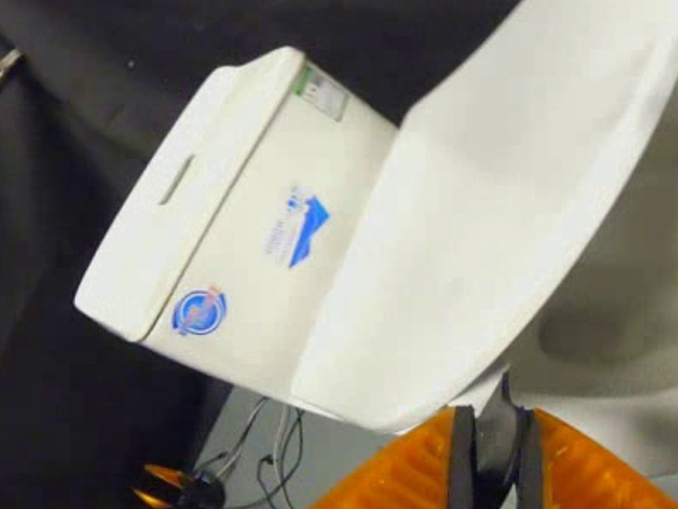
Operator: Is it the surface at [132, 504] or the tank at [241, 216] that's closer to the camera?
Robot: the tank at [241, 216]
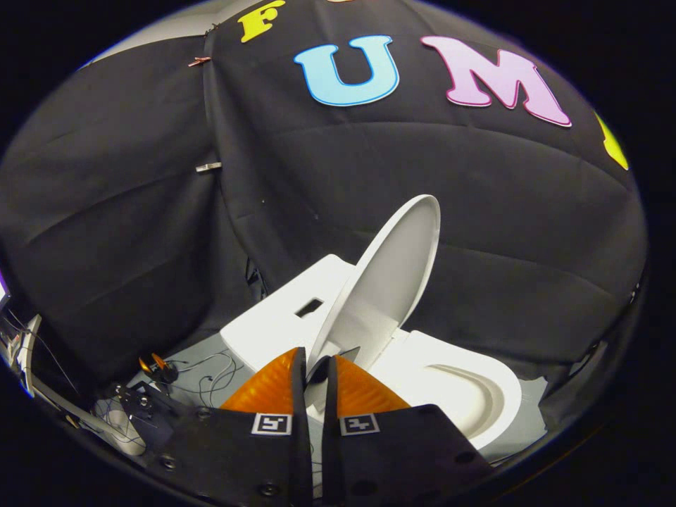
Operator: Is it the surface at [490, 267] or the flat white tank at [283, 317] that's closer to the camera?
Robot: the flat white tank at [283, 317]
